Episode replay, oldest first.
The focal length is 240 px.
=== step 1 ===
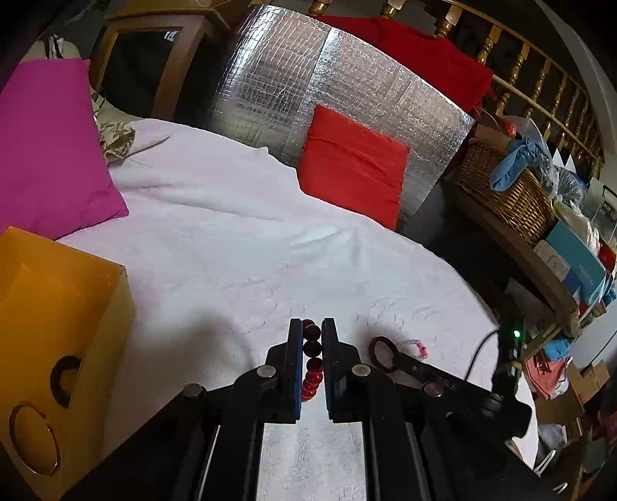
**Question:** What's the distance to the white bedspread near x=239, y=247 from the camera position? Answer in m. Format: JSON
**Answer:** {"estimate_m": 0.335}

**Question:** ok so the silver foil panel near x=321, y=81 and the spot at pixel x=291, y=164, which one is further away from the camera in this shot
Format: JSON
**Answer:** {"estimate": "spot at pixel x=291, y=164"}

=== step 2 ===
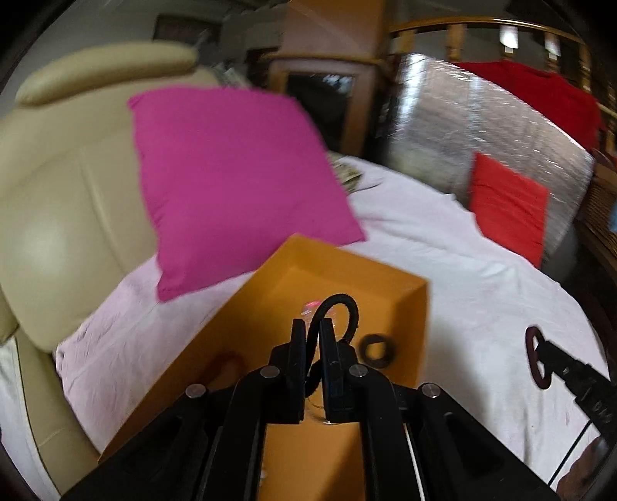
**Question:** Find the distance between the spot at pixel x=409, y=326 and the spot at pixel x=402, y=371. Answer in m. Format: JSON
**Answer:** {"estimate_m": 0.065}

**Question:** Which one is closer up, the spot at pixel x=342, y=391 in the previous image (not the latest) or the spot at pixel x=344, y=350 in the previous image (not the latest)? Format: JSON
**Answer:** {"estimate": "spot at pixel x=342, y=391 in the previous image (not the latest)"}

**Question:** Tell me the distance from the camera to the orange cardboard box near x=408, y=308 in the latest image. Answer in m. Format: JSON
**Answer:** {"estimate_m": 0.292}

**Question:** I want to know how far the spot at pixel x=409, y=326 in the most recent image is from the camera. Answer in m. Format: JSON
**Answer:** {"estimate_m": 0.263}

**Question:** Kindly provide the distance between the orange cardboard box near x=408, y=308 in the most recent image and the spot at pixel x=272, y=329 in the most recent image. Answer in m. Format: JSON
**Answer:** {"estimate_m": 0.178}

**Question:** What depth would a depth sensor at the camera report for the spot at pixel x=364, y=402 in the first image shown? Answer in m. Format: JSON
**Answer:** {"estimate_m": 0.065}

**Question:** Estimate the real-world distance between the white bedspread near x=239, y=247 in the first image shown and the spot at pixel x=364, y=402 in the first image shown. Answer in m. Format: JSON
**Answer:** {"estimate_m": 0.303}

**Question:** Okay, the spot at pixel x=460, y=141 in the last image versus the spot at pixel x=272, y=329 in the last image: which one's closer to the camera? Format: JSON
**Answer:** {"estimate": "spot at pixel x=272, y=329 in the last image"}

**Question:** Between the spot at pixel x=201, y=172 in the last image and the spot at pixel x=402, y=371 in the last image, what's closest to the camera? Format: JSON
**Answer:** {"estimate": "spot at pixel x=402, y=371 in the last image"}

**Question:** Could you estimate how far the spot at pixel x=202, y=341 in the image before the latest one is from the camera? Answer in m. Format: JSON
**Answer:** {"estimate_m": 0.200}

